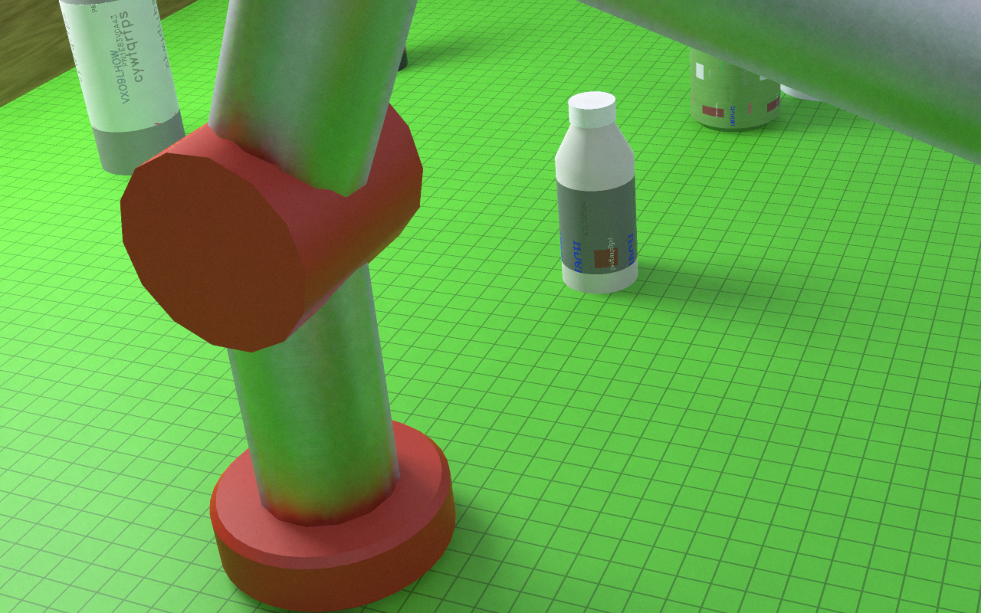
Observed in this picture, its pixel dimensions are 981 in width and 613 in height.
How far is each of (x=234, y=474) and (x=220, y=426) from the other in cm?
10.6

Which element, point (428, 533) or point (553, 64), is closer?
point (428, 533)

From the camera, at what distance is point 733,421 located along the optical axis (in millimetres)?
733

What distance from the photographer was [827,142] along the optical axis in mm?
1048

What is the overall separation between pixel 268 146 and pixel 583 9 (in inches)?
36.71

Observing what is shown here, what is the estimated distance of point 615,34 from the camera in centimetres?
131.7

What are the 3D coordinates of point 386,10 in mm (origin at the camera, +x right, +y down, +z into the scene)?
(-39, -112, 489)

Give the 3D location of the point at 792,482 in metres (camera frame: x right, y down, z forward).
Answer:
(0.159, 0.093, 0.682)

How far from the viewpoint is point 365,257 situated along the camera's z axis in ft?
1.896

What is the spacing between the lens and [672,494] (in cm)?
68.2

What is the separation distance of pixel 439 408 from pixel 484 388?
0.106ft

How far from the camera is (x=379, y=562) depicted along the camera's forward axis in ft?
2.021

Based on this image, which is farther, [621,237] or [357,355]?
[621,237]

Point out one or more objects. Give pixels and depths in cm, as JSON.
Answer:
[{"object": "bottle", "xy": [596, 198], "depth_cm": 83.3}]

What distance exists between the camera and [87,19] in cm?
104.1

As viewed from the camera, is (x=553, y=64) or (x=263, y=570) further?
(x=553, y=64)

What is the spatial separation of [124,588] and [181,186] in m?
0.237

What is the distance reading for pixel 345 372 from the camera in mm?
593
